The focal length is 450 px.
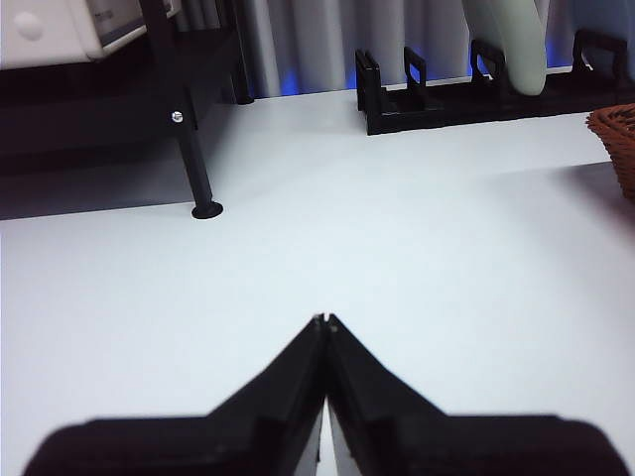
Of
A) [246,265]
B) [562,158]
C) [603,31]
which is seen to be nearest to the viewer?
[246,265]

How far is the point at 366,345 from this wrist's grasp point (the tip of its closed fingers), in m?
0.138

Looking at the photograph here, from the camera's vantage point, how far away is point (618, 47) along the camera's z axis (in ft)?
1.771

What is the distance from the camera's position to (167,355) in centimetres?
27.0

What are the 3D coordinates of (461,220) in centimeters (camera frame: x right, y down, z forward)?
(11.2, -1.5, 37.0)

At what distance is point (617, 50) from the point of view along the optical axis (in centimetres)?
54.3

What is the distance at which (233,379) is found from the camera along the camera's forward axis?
0.251m

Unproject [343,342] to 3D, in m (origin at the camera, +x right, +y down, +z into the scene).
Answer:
(0.005, 0.025, 0.108)

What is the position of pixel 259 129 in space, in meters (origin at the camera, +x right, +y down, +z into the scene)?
(-0.088, -0.147, 0.605)

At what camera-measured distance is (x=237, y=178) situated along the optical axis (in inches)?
18.72

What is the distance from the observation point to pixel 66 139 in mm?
359

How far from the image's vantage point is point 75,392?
25.2cm

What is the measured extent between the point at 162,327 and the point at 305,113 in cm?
43.7

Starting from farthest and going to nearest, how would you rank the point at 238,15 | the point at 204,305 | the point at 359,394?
the point at 238,15, the point at 204,305, the point at 359,394

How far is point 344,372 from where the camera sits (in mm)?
94

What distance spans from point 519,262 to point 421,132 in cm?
27.3

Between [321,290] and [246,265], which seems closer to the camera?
[321,290]

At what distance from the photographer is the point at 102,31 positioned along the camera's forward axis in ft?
1.160

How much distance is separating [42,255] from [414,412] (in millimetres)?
391

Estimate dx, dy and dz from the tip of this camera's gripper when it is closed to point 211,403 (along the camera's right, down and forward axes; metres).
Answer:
(-0.060, 0.060, 0.105)

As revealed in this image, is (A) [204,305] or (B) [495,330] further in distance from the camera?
(A) [204,305]

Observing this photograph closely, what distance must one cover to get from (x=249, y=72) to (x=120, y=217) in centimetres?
39.6

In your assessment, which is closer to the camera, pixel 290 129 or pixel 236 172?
pixel 236 172

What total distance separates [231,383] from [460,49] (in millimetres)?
663

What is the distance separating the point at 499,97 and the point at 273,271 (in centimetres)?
38.7

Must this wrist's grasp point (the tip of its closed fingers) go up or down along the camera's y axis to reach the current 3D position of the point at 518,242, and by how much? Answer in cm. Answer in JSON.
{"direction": "up", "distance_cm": 2.4}

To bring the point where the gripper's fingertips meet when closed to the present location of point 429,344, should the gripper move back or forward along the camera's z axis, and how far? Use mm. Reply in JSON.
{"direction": "forward", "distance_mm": 127}
